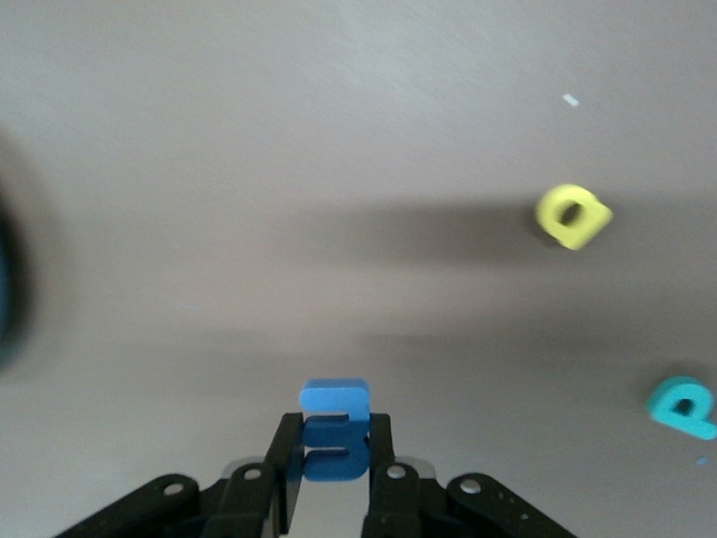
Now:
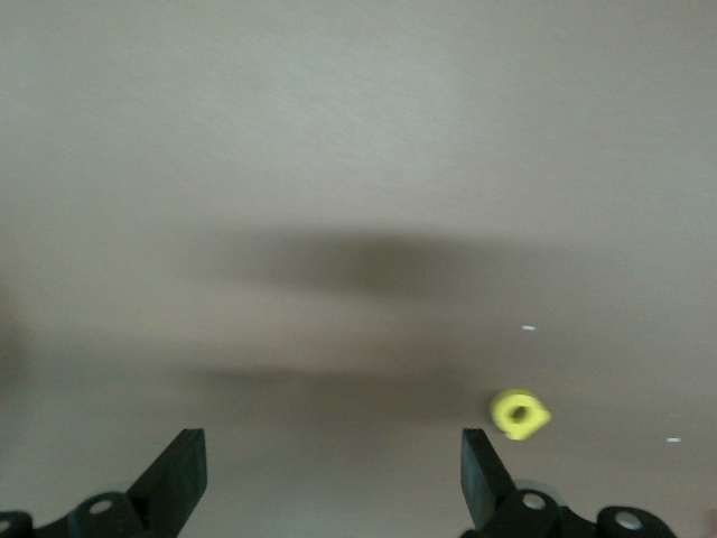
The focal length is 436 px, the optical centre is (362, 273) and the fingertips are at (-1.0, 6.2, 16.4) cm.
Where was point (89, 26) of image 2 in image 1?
out of view
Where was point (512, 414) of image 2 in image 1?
[561, 216]
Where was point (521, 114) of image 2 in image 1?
out of view
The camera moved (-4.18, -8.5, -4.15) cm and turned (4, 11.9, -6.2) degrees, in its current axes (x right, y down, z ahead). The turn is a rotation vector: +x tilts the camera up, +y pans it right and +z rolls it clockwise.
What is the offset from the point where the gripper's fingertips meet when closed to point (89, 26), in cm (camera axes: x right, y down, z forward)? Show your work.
Match in image 1: out of view, so can't triangulate
Depth ≈ 20.7 cm
Right of the camera ≈ -13.1 cm
Down from the camera ≈ -11.9 cm
Offset = (right, down, depth) - fingertips = (-13.1, -11.9, 20.7) - (-1.0, 6.2, 16.4) = (-12.1, -18.1, 4.3) cm
Would the fingertips close on that exact spot? no
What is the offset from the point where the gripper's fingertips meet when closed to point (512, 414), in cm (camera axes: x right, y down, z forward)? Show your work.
Match in image 1: (561, 216)
Lens distortion: small
Corrected for the turn = (561, 216) rotated by (-4, -11.9, 6.2) degrees = (462, 265)
Parallax in y = 265 - 414 = -149 px
Pixels from centre = 265 - 273 = -8 px
Depth = (focal length × move down - pixels from centre × move ahead) / parallax = (436 × (-8.5) - (-8) × (-4.15)) / (-149) = (-3706 - 33.2) / (-149) = -3739.2 / (-149) = 25.1 cm
Right of the camera = (x - centre x) × depth / focal length = (512 - 362) × 25.1 / 436 = 8.6 cm
Down from the camera = (y - centre y) × depth / focal length = (414 - 273) × 25.1 / 436 = 8.1 cm
Offset = (right, down, depth) - fingertips = (8.6, 8.1, 25.1) - (-1.0, 6.2, 16.4) = (9.6, 1.9, 8.7) cm
Would the fingertips close on that exact spot? no
